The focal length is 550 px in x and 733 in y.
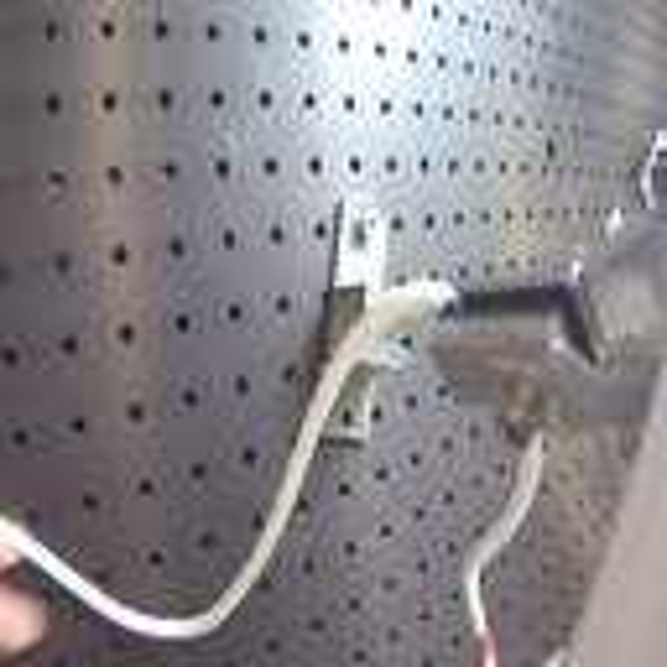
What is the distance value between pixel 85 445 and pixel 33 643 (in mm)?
66

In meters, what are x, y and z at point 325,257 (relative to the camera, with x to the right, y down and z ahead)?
(-0.006, -0.029, 0.264)

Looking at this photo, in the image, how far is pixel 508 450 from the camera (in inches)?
13.60

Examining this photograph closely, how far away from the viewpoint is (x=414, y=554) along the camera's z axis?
298 millimetres

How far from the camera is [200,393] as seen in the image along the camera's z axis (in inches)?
8.98

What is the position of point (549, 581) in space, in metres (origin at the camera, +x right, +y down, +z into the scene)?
(0.160, 0.138, 0.378)

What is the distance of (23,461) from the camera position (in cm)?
18.5

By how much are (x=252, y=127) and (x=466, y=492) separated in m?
0.201

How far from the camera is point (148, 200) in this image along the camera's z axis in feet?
0.703

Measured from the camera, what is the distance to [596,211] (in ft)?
1.373

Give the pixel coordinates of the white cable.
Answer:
(304, 455)

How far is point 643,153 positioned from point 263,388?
17.28 inches

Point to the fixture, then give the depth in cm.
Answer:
(351, 283), 26.8 cm

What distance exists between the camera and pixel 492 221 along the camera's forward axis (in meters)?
0.335

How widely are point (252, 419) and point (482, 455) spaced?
157 mm

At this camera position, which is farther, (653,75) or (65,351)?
(653,75)

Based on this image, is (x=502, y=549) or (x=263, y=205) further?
(x=502, y=549)

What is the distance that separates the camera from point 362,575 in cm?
27.7

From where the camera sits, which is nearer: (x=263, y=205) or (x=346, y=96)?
(x=263, y=205)
